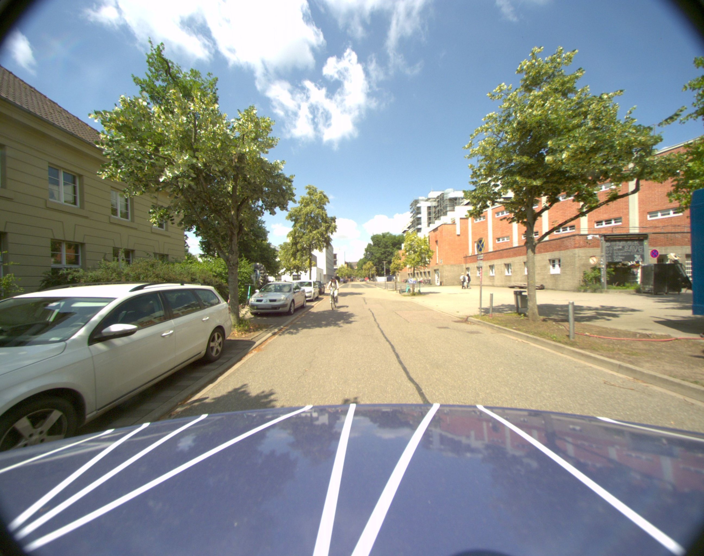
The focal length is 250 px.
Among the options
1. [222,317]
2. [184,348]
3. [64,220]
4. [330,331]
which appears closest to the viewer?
[184,348]

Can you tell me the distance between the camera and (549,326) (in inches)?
293

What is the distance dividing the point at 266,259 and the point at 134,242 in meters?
14.5

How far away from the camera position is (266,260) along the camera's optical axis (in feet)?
91.9

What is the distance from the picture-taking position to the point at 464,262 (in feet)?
117

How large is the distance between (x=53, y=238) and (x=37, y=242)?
0.60m

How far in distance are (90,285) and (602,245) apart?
2656 cm

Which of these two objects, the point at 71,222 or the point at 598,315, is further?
the point at 71,222

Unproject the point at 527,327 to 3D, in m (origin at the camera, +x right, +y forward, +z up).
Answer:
(5.15, 7.30, -1.39)

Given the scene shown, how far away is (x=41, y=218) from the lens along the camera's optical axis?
9.83m

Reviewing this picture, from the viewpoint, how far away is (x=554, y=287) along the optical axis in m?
19.8

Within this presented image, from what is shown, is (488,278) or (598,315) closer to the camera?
(598,315)

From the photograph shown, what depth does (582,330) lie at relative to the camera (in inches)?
270

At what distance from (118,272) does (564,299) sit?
73.5 ft

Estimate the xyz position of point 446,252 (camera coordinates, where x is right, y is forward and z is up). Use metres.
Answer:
(13.41, 35.78, 4.07)

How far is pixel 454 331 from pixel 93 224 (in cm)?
1668

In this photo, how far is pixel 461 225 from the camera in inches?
1407

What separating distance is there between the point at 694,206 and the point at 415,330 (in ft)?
21.8

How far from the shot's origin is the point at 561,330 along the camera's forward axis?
6.95m

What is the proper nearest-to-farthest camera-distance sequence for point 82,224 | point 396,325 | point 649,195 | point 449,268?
point 396,325
point 82,224
point 649,195
point 449,268

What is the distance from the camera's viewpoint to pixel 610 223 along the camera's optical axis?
81.8 ft

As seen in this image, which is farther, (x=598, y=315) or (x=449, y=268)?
(x=449, y=268)

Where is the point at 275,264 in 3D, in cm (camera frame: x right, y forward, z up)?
(-893, 2819, 181)
